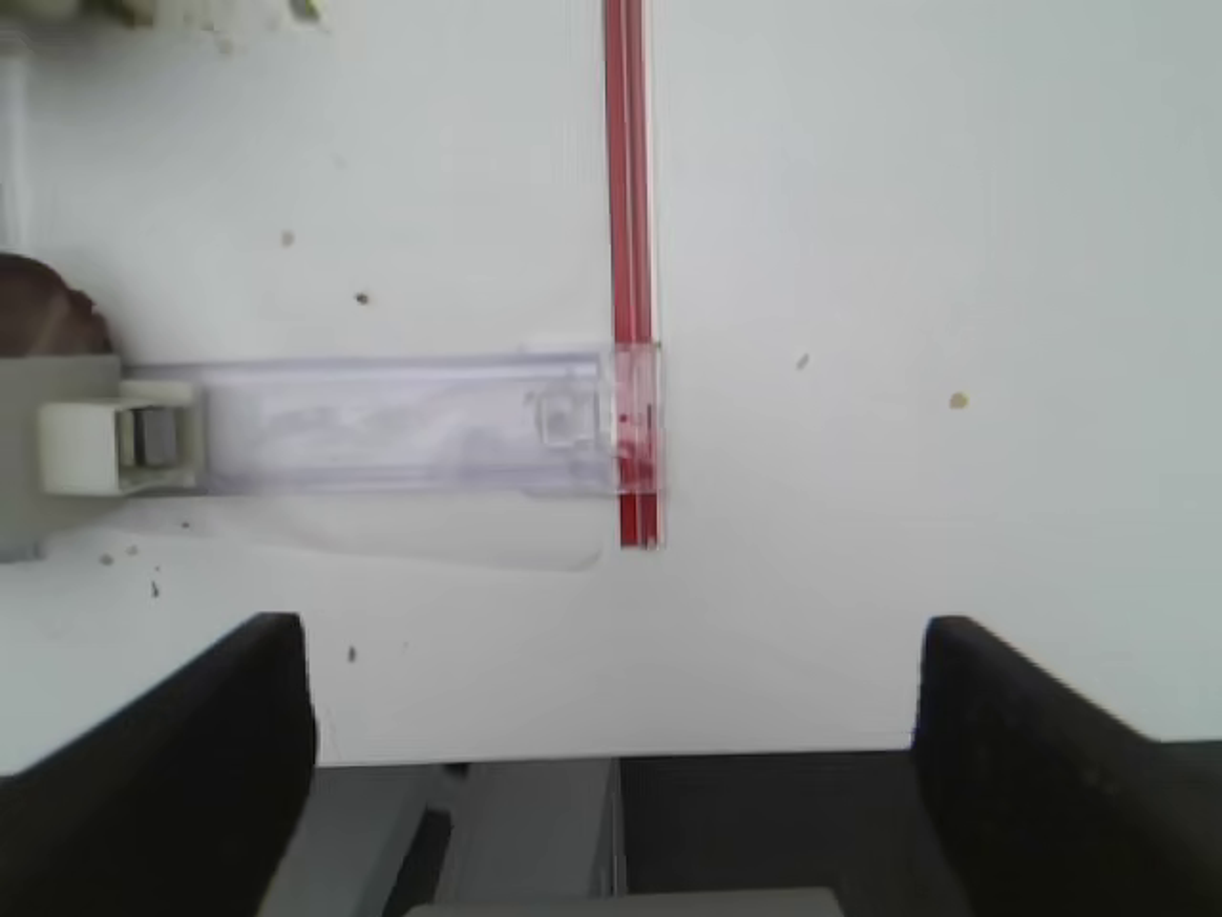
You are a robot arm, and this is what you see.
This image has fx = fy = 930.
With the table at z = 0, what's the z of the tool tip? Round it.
0.13 m
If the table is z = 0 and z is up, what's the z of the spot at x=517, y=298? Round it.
0.00 m
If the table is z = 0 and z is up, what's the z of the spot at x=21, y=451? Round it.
0.05 m
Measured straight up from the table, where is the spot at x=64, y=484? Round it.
0.05 m
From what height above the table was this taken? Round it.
0.24 m
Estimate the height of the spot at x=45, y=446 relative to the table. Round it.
0.05 m
